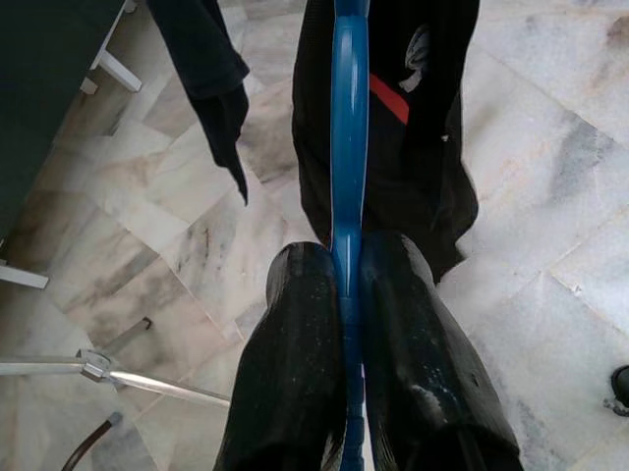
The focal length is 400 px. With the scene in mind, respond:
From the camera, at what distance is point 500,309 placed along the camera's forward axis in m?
0.764

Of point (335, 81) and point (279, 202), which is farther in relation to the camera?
point (279, 202)

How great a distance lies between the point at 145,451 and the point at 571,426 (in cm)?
88.3

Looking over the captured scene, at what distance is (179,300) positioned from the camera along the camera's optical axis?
3.391 ft

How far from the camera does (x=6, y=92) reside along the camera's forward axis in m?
0.983

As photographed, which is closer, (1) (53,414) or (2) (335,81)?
(2) (335,81)

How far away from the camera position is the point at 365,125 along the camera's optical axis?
0.094 m

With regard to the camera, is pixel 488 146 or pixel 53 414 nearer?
pixel 488 146

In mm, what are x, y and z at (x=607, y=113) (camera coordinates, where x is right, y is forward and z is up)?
(589, 813, 252)

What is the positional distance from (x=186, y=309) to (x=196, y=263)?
0.122 metres

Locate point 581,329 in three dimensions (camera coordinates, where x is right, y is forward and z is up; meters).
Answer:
(0.465, 0.708, -0.166)

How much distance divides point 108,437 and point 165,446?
0.598 ft

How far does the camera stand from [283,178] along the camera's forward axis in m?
1.039

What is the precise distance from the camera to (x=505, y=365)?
0.731 metres

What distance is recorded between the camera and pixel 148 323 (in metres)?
1.030

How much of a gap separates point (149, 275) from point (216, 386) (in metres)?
0.385

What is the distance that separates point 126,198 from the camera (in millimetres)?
1248

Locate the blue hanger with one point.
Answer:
[350, 146]
